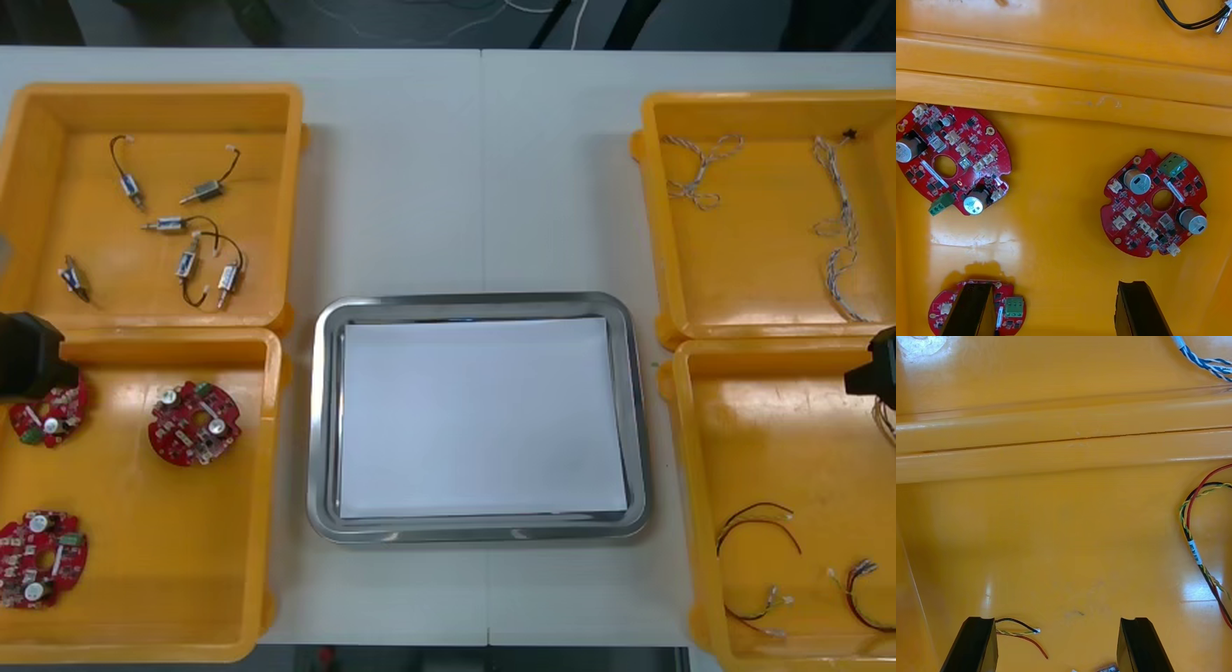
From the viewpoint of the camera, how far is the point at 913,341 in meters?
0.176

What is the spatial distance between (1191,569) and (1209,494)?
6.5cm

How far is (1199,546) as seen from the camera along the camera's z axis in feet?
0.732

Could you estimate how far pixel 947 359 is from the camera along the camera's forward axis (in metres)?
0.180

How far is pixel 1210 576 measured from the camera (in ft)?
0.754

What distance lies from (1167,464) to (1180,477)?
0.55 inches

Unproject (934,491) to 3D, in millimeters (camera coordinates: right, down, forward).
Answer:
(-101, -10, 213)

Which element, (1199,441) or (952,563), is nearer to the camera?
(1199,441)

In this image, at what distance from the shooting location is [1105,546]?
22.6 cm

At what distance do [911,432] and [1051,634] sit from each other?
0.686 feet

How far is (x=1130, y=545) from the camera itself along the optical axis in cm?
22.5

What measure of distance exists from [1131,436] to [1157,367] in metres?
0.079

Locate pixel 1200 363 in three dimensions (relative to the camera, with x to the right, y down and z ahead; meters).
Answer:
(0.087, -0.090, 0.173)

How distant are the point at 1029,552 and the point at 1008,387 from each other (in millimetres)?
128

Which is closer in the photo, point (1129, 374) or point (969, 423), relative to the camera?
point (969, 423)

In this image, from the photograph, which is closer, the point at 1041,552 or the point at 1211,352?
the point at 1211,352

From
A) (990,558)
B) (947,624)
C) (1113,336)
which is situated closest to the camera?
(1113,336)

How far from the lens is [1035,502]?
0.214m

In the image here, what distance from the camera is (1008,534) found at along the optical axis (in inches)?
8.81

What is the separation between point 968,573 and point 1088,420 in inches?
6.85

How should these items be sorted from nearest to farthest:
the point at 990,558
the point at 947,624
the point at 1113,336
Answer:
the point at 1113,336 < the point at 990,558 < the point at 947,624

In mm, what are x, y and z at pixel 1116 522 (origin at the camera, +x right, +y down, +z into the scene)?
(41, 15, 218)

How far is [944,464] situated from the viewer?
14.0 centimetres
